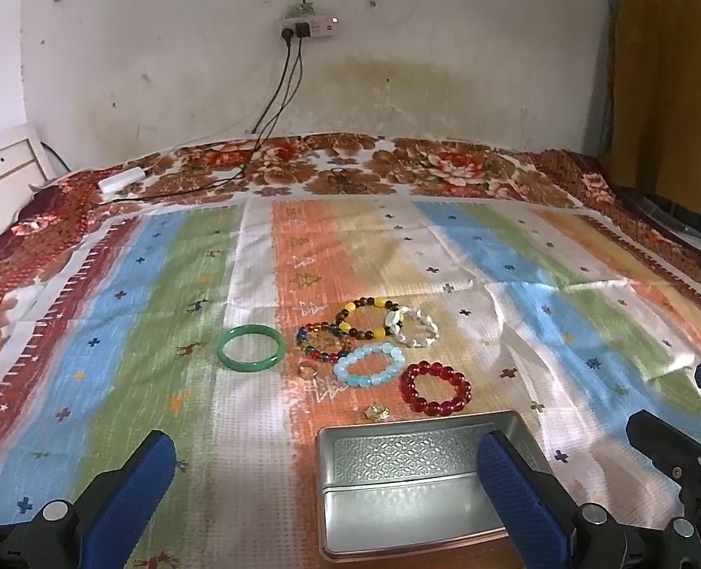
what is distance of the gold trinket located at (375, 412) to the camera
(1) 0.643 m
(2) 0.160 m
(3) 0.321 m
3
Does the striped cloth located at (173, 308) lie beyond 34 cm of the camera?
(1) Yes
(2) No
1
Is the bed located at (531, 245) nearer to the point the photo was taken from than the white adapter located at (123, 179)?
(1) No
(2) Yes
2
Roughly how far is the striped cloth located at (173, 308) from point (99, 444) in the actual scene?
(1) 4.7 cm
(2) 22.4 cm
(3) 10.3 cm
2
